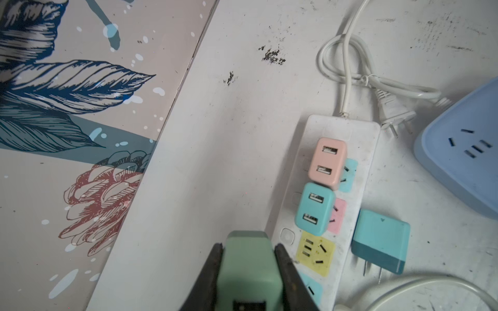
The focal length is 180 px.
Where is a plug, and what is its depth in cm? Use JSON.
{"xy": [331, 150], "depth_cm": 16.3}
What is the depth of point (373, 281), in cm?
18.2
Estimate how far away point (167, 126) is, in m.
0.426
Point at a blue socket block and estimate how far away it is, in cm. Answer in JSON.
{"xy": [319, 197], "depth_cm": 16.1}
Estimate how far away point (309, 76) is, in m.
0.269
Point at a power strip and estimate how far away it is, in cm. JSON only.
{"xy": [358, 133], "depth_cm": 19.2}
